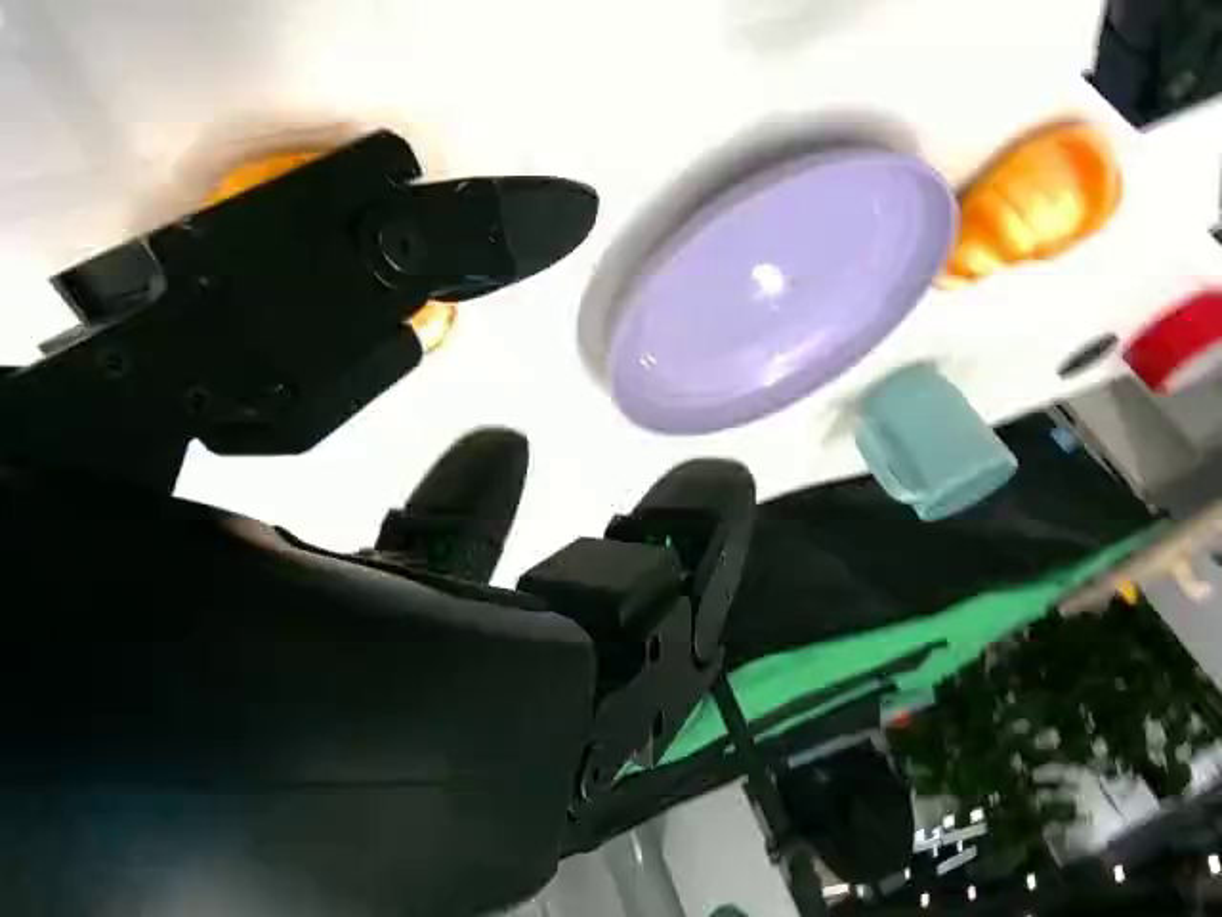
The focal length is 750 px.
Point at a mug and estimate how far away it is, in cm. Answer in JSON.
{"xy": [930, 449], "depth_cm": 52.2}
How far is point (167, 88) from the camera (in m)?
0.20
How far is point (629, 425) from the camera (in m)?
0.44
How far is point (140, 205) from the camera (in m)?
0.23
